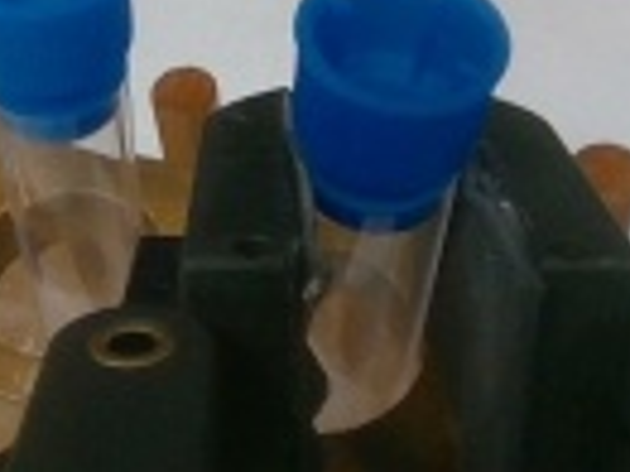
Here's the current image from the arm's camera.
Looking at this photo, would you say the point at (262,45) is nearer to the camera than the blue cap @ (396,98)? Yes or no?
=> no
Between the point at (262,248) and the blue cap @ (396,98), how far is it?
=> 1.6 cm
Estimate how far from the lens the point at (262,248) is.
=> 7.7 cm
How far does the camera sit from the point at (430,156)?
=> 7.3 cm
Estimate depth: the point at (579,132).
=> 23.8 cm
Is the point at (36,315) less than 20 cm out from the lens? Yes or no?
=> yes
